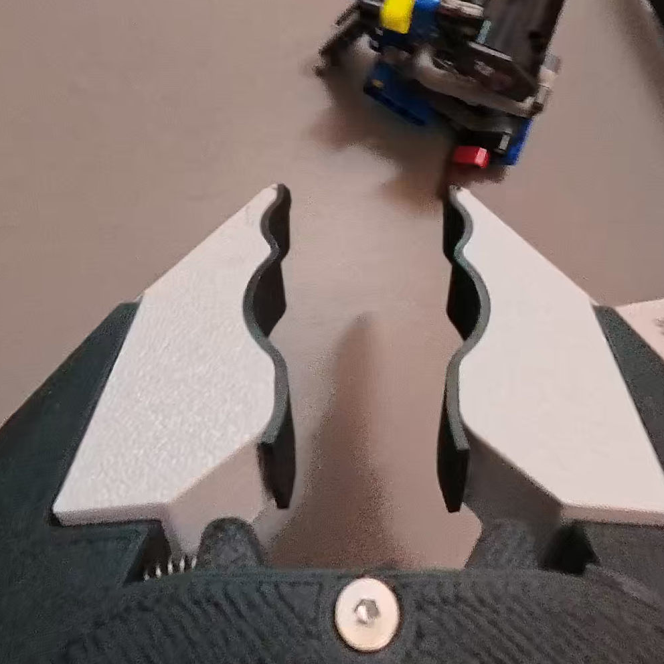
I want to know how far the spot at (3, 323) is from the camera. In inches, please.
7.2
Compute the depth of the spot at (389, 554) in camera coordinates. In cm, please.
19.0
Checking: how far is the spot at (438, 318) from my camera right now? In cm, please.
20.9
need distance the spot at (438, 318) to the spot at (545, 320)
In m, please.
0.121
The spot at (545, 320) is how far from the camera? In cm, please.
8.8
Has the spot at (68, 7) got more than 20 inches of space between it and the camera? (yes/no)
no
